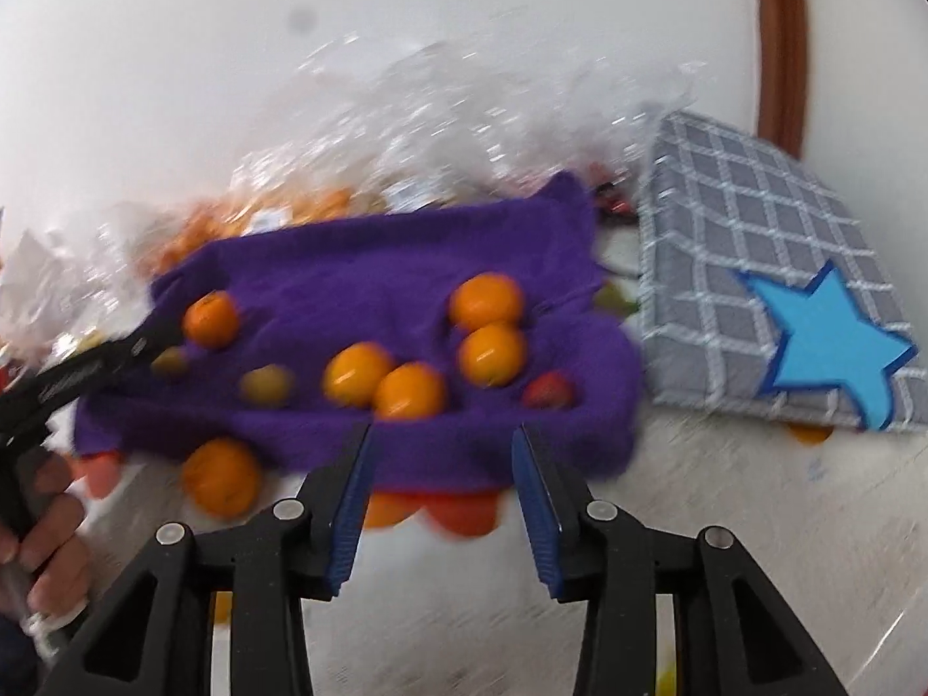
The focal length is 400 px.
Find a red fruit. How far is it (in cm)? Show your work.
Pixel: (546, 390)
Edges: (524, 389), (575, 389)
Apparent size = 575 − 524 = 51 px
Actual size ≈ 2.5 cm
Distance = focal length × actual size ÷ apparent size = 400 × 2.5 ÷ 51 = 19.6 cm
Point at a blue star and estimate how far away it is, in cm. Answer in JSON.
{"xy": [784, 292], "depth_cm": 20.4}
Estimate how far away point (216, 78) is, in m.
0.372
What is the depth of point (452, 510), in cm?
16.7
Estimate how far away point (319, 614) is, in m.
0.135
